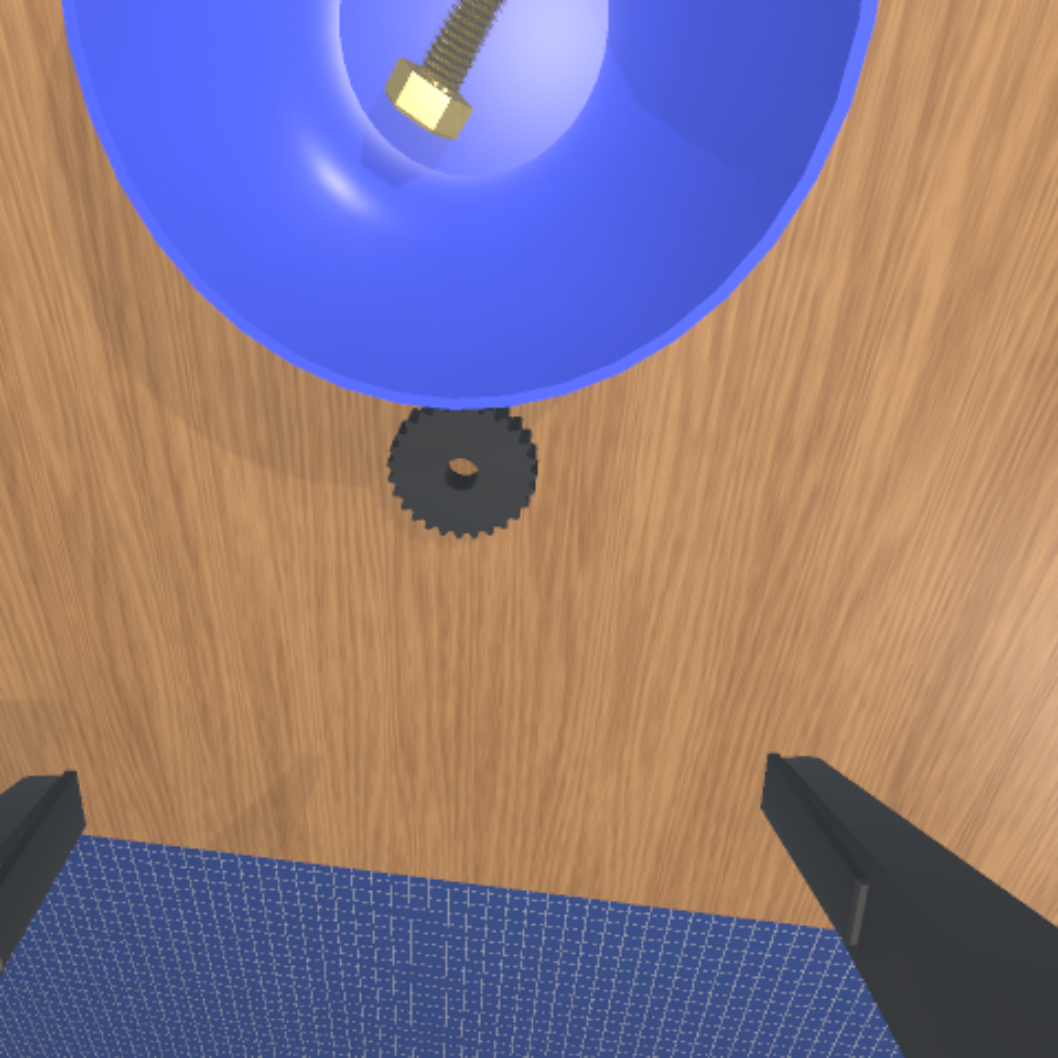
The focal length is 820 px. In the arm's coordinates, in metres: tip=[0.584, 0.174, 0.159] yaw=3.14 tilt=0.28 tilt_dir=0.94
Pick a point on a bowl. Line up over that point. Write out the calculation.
Bowl: pixel (486, 225)
Spot straight below the gripper: (506, 371)
Error right in the image ≈ -0.006 m
Error up in the image ≈ 0.045 m
Image right, in the arm's axes = (cos(yaw), sin(yaw)) = (cos(3.14), sin(3.14)) = (-1.000, 0.002)
Image up, in the arm's axes = (-sin(yaw), cos(yaw)) = (-0.002, -1.000)
Move = error right · image right + error up · image up = -0.006 · (-1.000, 0.002) + 0.045 · (-0.002, -1.000) = (0.006, -0.045) m
Target = tip + move = (0.584, 0.174) + (0.006, -0.045) = (0.590, 0.129) m
Length of the move = √(0.006² + (-0.045)²) = 0.045 m
Already lined up (within 0.02 m)? 0.045 ≥ 0.02, so no
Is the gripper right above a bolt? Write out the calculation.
Bolt: pixel (444, 71)
Spot straight below the gripper: (506, 371)
Error right in the image ≈ -0.016 m
Error up in the image ≈ 0.082 m
Image right, in the arm's axes = (cos(yaw), sin(yaw)) = (cos(3.14), sin(3.14)) = (-1.000, 0.002)
Image up, in the arm's axes = (-sin(yaw), cos(yaw)) = (-0.002, -1.000)
Move = error right · image right + error up · image up = -0.016 · (-1.000, 0.002) + 0.082 · (-0.002, -1.000) = (0.016, -0.082) m
Target = tip + move = (0.584, 0.174) + (0.016, -0.082) = (0.600, 0.092) m
Length of the move = √(0.016² + (-0.082)²) = 0.084 m
Lined up (within 0.02 m)? 0.084 ≥ 0.02, so no
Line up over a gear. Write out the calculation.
Gear: pixel (463, 492)
Spot straight below the gripper: (506, 371)
Error right in the image ≈ -0.012 m
Error up in the image ≈ -0.037 m
Image right, in the arm's axes = (cos(yaw), sin(yaw)) = (cos(3.14), sin(3.14)) = (-1.000, 0.002)
Image up, in the arm's axes = (-sin(yaw), cos(yaw)) = (-0.002, -1.000)
Move = error right · image right + error up · image up = -0.012 · (-1.000, 0.002) + (-0.037) · (-0.002, -1.000) = (0.012, 0.037) m
Target = tip + move = (0.584, 0.174) + (0.012, 0.037) = (0.596, 0.211) m
Length of the move = √(0.012² + 0.037²) = 0.039 m
Already lined up (within 0.02 m)? 0.039 ≥ 0.02, so no
